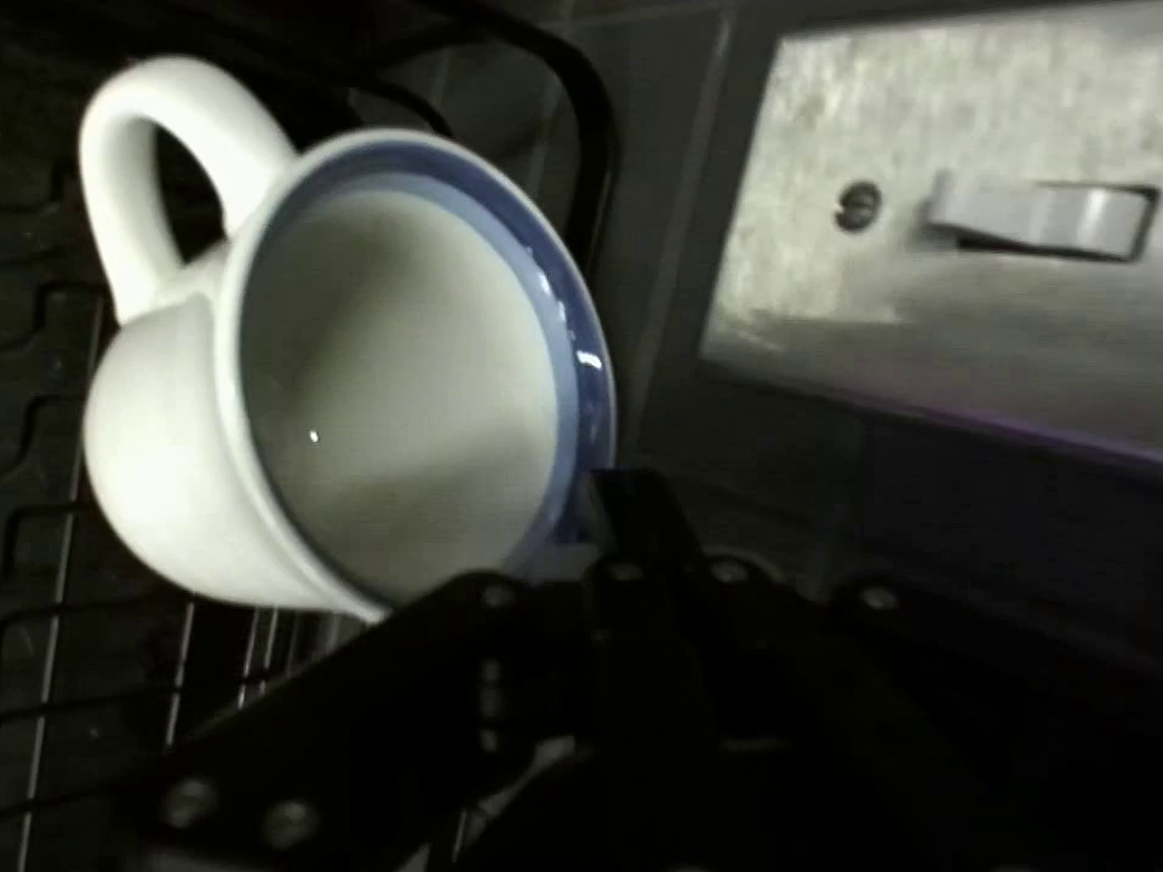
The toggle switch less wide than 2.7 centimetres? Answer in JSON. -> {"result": true}
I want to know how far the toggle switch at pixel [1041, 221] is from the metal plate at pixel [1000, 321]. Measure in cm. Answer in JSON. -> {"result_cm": 1.6}
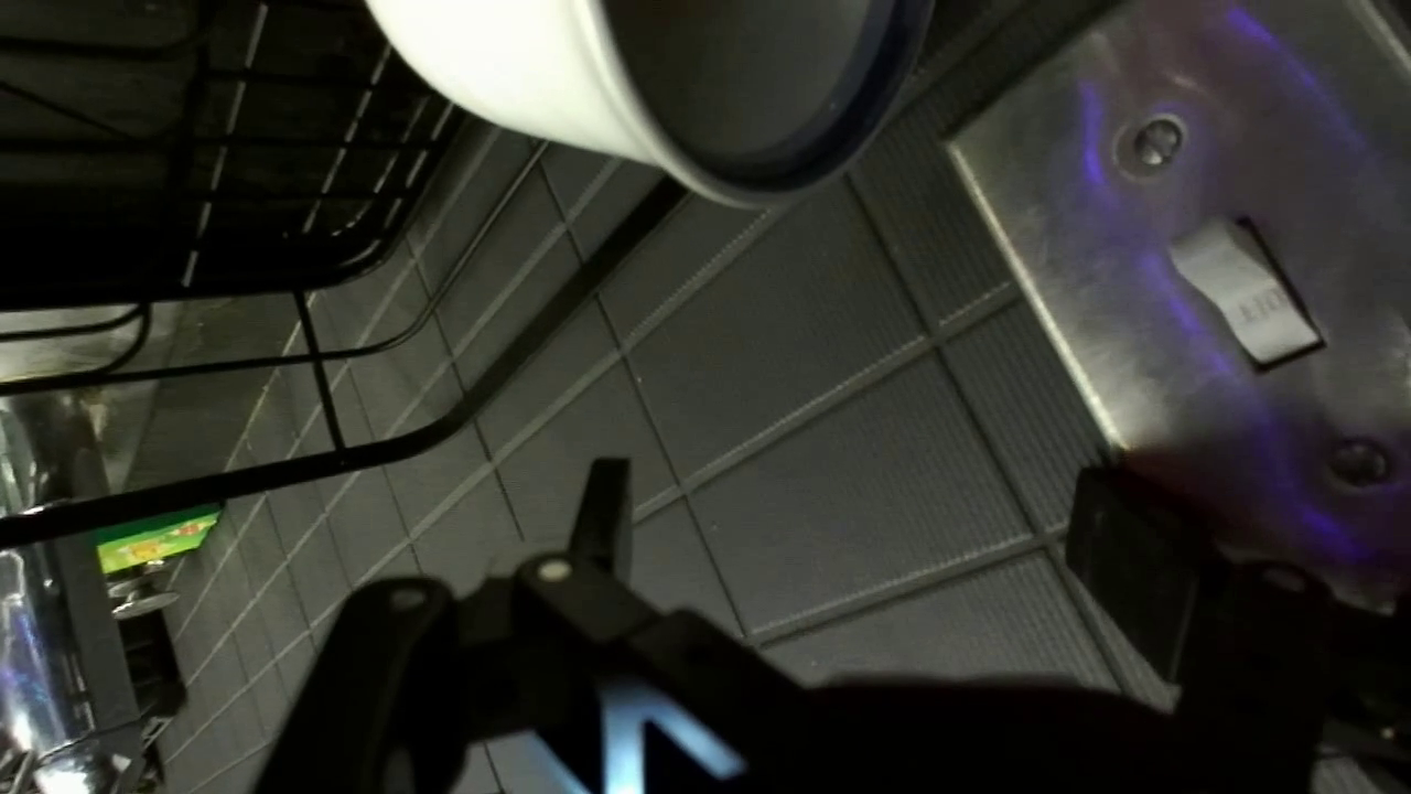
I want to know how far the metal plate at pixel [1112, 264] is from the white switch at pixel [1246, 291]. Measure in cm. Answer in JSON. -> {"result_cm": 2.3}
